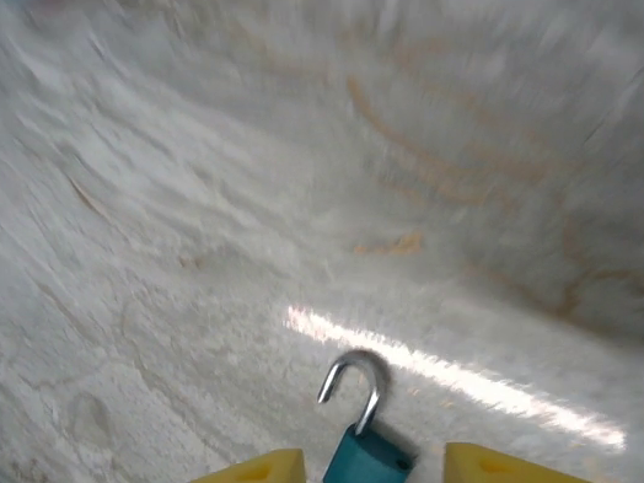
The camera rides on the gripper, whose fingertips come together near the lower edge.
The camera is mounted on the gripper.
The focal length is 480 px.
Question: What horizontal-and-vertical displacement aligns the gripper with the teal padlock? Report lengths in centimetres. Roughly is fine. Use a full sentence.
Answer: The lateral and vertical move bringing the gripper in line with the teal padlock is 0 cm to the left and 5 cm down.

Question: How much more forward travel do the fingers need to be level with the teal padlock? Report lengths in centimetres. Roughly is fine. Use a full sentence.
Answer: Along the gripper's pointing direction, the teal padlock lies ahead of the fingertips by 4 cm.

